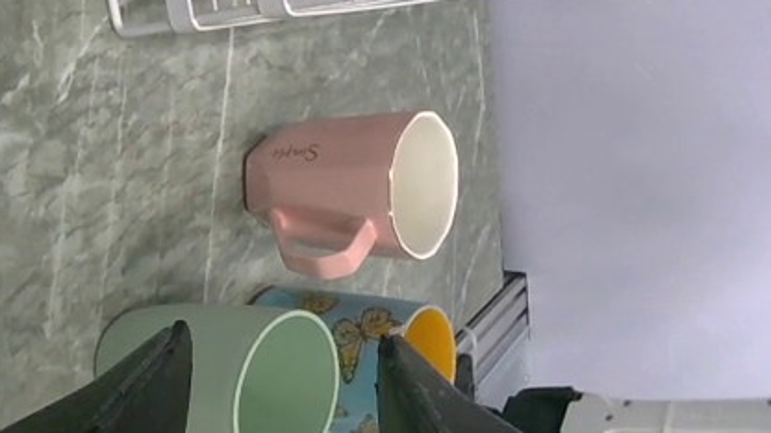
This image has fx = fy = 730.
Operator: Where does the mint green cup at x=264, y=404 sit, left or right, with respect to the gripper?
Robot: left
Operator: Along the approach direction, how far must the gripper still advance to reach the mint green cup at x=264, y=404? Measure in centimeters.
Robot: 9.2
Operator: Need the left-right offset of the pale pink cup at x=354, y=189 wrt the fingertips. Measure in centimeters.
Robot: right by 2.6
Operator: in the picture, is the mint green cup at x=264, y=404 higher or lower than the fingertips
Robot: lower
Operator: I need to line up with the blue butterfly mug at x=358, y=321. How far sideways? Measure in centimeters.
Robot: right by 3.0
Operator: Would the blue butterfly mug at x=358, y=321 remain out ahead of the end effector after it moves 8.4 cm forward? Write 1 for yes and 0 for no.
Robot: 1
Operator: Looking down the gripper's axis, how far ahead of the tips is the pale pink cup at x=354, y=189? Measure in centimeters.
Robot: 19.2
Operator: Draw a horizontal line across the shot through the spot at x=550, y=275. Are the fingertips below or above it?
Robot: below
